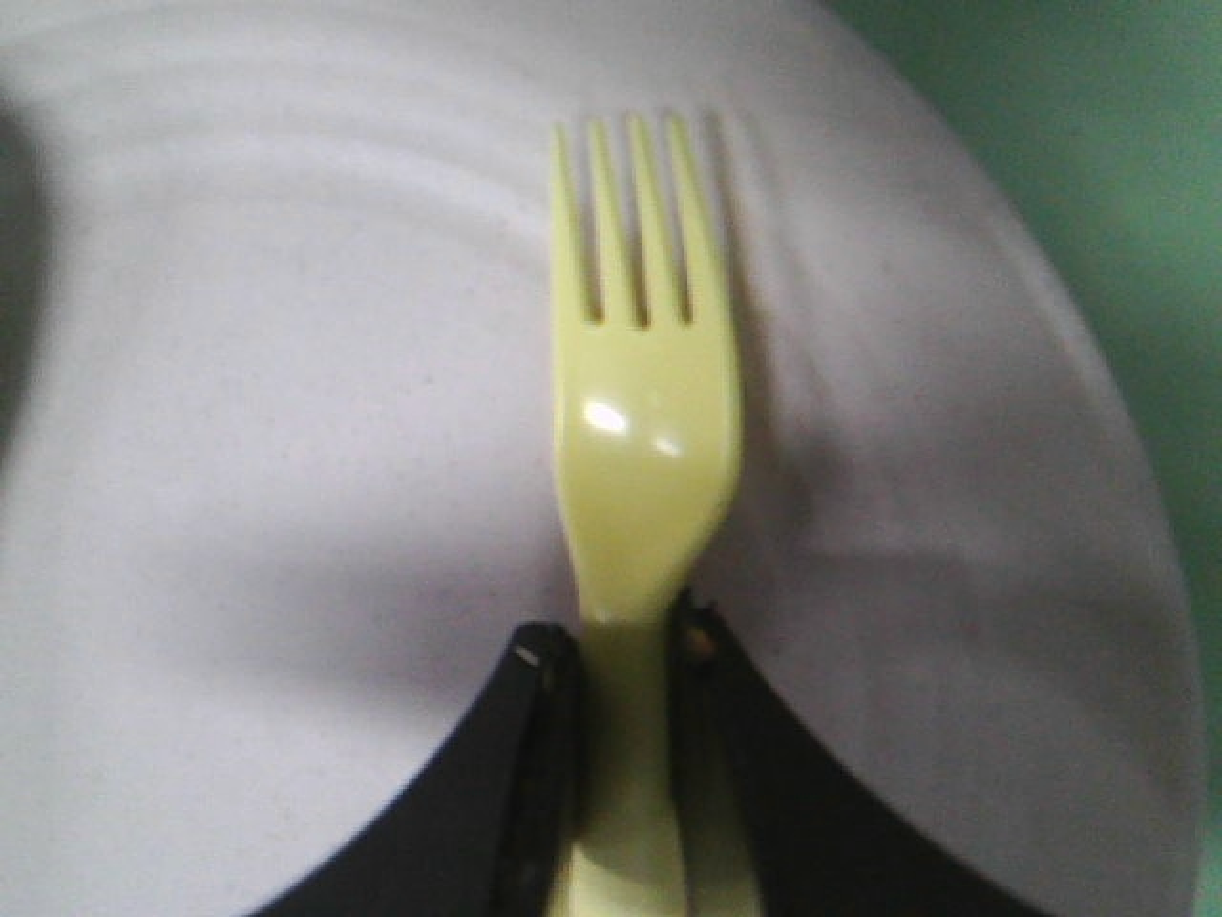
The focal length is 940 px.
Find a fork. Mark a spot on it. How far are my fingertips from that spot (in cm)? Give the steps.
Where the fingertips would meet: at (629, 694), depth ~ 11.7 cm
Fork: at (642, 352), depth ~ 11.3 cm
Forward = object depth - fingertip depth = 11.3 - 11.7 = -0.4 cm
Right of the fingertips ~ 0.2 cm
Down from the fingertips ~ -4.2 cm
Distance = sqrt(forward**2 + right**2 + down**2) = sqrt((-0.4)**2 + 0.2**2 + (-4.2)**2) = 4.2 cm
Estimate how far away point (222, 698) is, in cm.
13.8
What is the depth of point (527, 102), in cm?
11.9
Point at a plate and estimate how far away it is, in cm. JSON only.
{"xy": [281, 526], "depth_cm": 13.3}
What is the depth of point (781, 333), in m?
0.120
